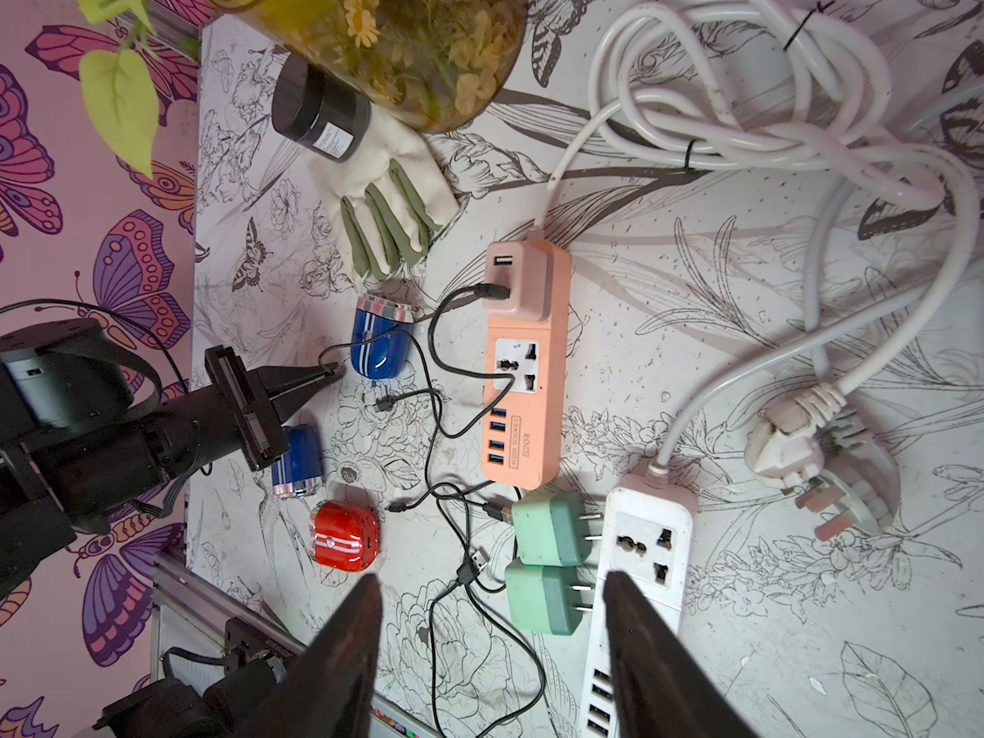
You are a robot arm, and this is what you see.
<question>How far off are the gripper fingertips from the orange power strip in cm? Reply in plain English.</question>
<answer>Distance from the fingertips to the orange power strip: 19.3 cm.</answer>
